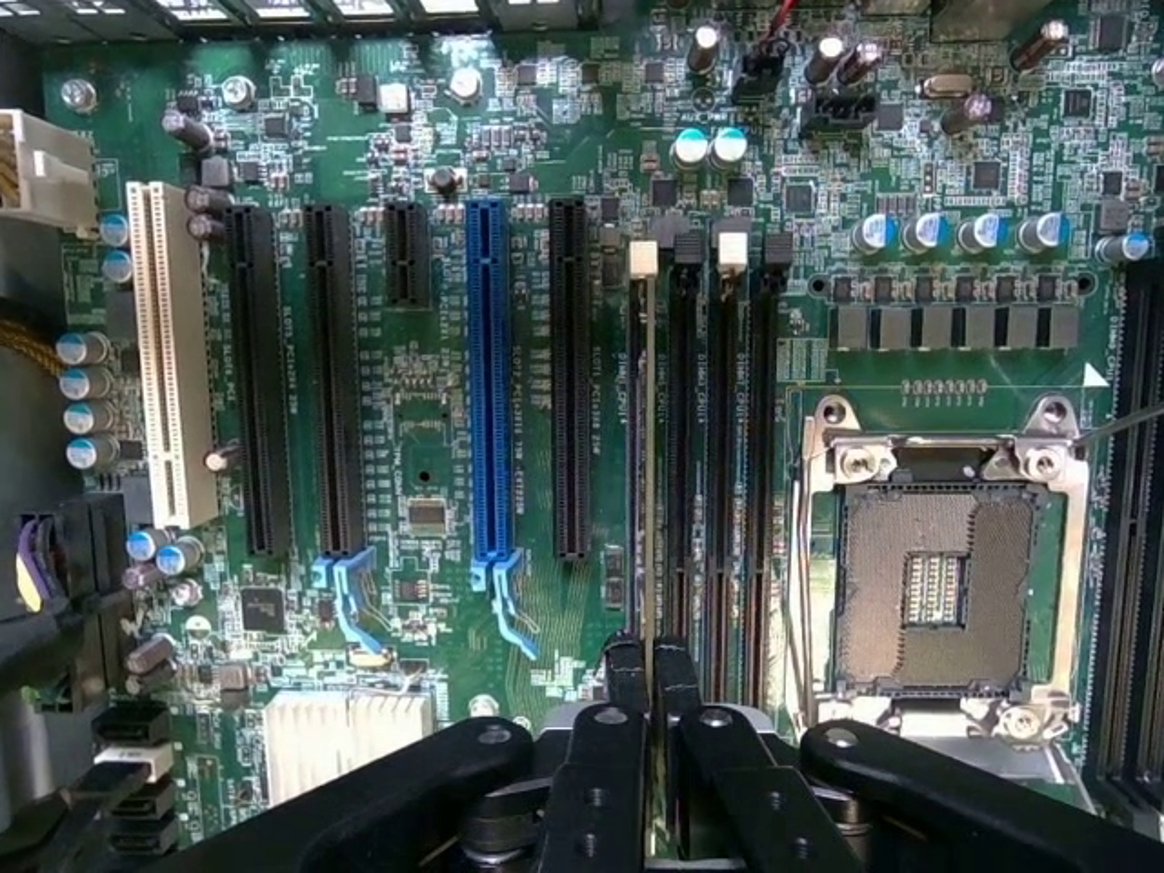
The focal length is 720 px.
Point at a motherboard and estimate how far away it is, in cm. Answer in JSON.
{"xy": [491, 353], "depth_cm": 18.0}
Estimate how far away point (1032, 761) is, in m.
0.183
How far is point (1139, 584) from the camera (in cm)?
18.5
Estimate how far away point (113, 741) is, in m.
0.197
